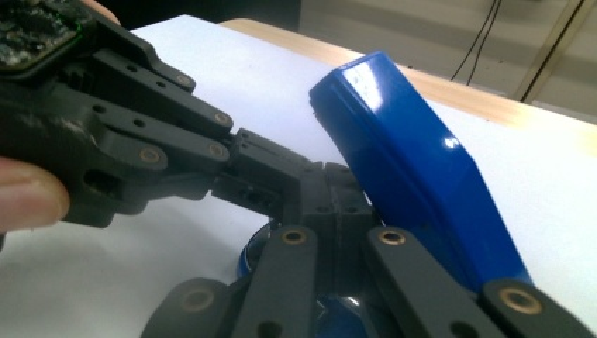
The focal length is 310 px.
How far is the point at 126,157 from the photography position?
75 mm

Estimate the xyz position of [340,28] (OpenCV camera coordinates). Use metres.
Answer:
(0.191, -0.633, 1.384)

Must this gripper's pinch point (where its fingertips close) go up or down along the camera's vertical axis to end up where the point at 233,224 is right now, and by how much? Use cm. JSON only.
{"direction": "down", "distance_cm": 2.3}

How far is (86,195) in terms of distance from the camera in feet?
0.257

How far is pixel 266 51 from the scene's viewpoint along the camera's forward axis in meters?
0.334

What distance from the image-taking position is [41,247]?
0.487ft

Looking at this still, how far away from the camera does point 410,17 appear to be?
1.200m

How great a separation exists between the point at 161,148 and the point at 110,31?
0.171 feet

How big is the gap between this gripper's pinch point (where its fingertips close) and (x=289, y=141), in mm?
109

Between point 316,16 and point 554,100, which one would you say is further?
point 316,16

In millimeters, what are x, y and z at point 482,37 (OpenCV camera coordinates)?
(671, -478, 1106)

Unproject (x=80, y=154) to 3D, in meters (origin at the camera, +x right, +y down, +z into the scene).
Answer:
(-0.051, -0.003, 0.072)

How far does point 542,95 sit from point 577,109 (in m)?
0.118

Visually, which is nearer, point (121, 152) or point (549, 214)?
point (121, 152)

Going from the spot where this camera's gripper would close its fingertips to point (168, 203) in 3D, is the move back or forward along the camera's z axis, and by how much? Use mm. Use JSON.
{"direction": "forward", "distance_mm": 59}

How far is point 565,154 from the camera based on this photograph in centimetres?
21.4

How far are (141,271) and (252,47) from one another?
0.272 metres

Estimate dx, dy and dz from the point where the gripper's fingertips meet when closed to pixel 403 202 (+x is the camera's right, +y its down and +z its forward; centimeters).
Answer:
(1.7, 0.2, -3.8)

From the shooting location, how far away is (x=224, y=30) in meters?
0.379

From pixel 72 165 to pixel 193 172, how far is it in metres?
0.031

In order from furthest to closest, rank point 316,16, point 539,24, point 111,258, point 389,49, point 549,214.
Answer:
point 316,16
point 389,49
point 539,24
point 549,214
point 111,258

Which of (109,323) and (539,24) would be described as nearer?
(109,323)

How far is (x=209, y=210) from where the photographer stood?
0.168 m

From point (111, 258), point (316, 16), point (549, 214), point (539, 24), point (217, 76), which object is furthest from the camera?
point (316, 16)

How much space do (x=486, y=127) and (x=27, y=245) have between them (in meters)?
0.301

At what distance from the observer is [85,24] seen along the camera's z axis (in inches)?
3.76
